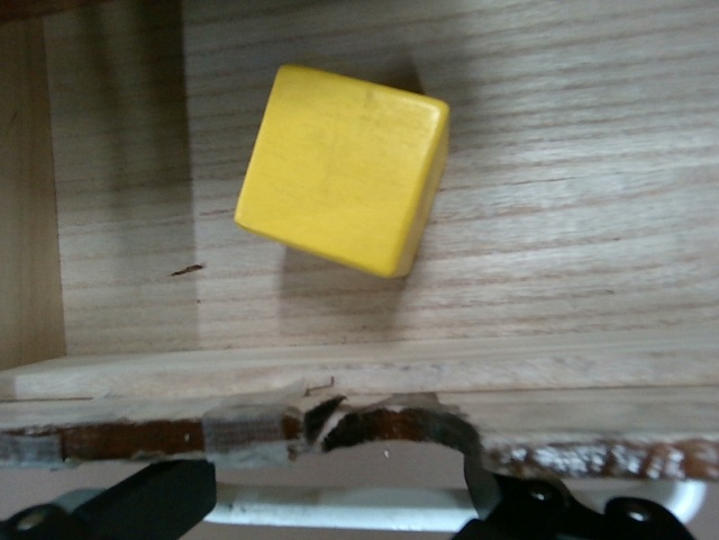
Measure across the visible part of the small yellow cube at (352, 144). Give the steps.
Actual span ≈ 5.9 cm
Edges: (319, 254), (372, 82)
Apparent span = √((372 - 319)² + (254 - 82)²) = 180 px
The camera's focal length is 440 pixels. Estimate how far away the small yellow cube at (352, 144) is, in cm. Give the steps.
Depth = focal length × actual span / apparent span = 440 × 5.9 / 180 = 14.4 cm
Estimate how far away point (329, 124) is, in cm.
14.3
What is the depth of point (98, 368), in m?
0.140
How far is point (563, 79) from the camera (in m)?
0.180
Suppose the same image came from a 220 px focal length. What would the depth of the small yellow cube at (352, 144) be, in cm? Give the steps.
Depth = focal length × actual span / apparent span = 220 × 5.9 / 180 = 7.2 cm
